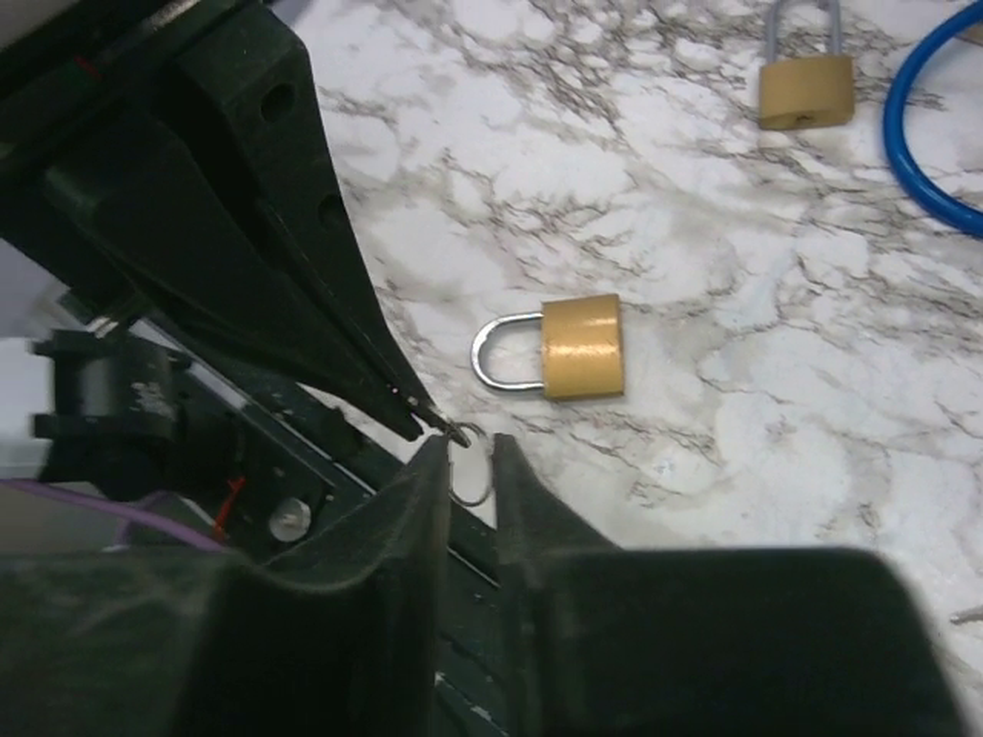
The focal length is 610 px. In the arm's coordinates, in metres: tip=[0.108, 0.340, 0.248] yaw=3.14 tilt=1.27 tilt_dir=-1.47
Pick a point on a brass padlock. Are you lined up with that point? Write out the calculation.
Brass padlock: pixel (804, 92)
Going straight down, the gripper lands at: (609, 544)
Error right in the picture ≈ 0.154 m
Error up in the picture ≈ 0.275 m
Picture right, in the arm's axes = (cos(yaw), sin(yaw)) = (cos(3.14), sin(3.14)) = (-1.000, 0.002)
Picture up, in the arm's axes = (-sin(yaw), cos(yaw)) = (-0.002, -1.000)
Move = error right × picture right + error up × picture up = 0.154 × (-1.000, 0.002) + 0.275 × (-0.002, -1.000) = (-0.155, -0.275) m
New position = tip + move = (0.108, 0.340) + (-0.155, -0.275) = (-0.047, 0.065) m
Length of the move = √((-0.155)² + (-0.275)²) = 0.316 m
Lined up (within 0.02 m)? 0.316 ≥ 0.02, so no
